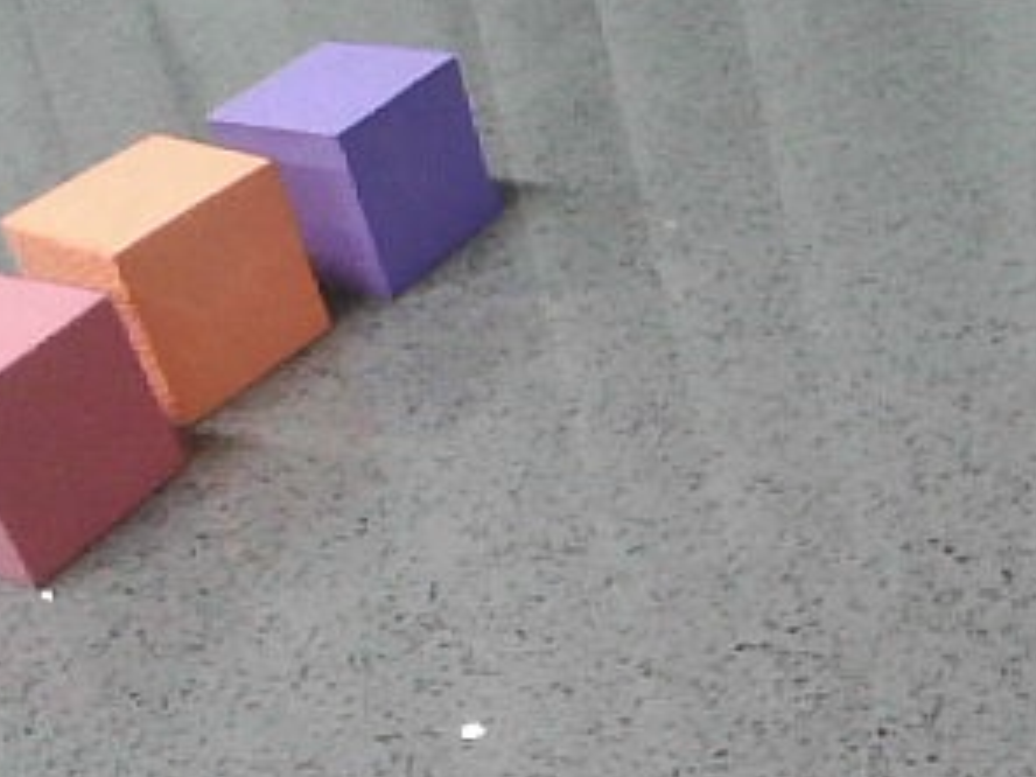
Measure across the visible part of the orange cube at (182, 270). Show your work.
Physical size ≈ 8.1 cm
Endpoints: (109, 160), (255, 378)
Apparent size = √((255 − 109)² + (378 − 160)²) = 262 px
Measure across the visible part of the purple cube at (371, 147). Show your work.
Physical size ≈ 8.1 cm
Endpoints: (303, 57), (451, 252)
Apparent size = √((451 − 303)² + (252 − 57)²) = 245 px
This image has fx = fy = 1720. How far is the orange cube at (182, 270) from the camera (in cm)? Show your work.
Depth = focal length × physical size ÷ apparent size = 1720 × 8.1 ÷ 262 = 53.2 cm
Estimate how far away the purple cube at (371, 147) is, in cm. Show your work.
Depth = focal length × physical size ÷ apparent size = 1720 × 8.1 ÷ 245 = 56.9 cm
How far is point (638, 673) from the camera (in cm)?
40.1
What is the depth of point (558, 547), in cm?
44.5
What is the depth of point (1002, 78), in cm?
61.8
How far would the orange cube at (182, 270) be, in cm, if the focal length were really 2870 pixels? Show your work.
Depth = focal length × physical size ÷ apparent size = 2870 × 8.1 ÷ 262 = 88.7 cm
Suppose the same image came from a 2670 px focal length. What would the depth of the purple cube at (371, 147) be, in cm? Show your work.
Depth = focal length × physical size ÷ apparent size = 2670 × 8.1 ÷ 245 = 88.3 cm
